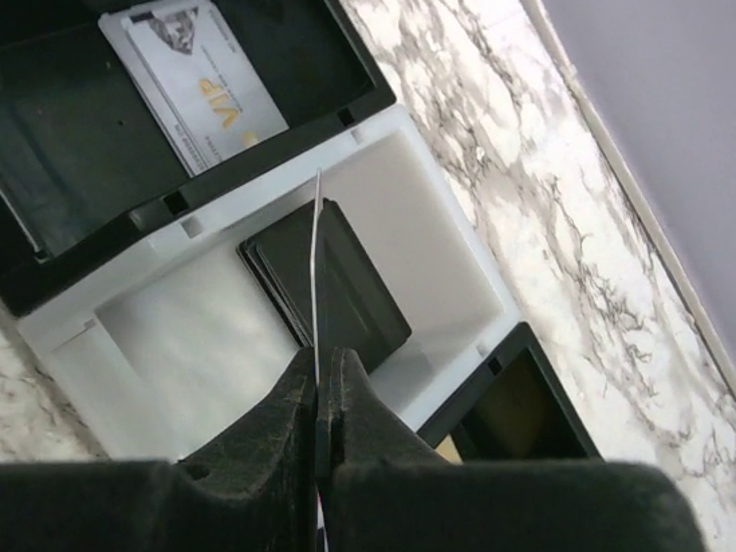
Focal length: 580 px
Estimate the distance between the camera and the surface at column 717, row 283.
=> about 55.2 cm
what depth is the surface at column 89, row 134 at
=> about 26.2 cm
In terms of distance to the camera, which is greater: the surface at column 418, row 291 or the surface at column 711, row 265?
=> the surface at column 711, row 265
I want to know how far the surface at column 717, row 283 is from the surface at column 129, row 74.
=> about 53.3 cm
Given the surface at column 508, row 140 and the surface at column 129, row 74, return the one closer to the camera.
=> the surface at column 129, row 74
how far away is the surface at column 326, row 131 from the camera in this shot
=> about 24.5 cm
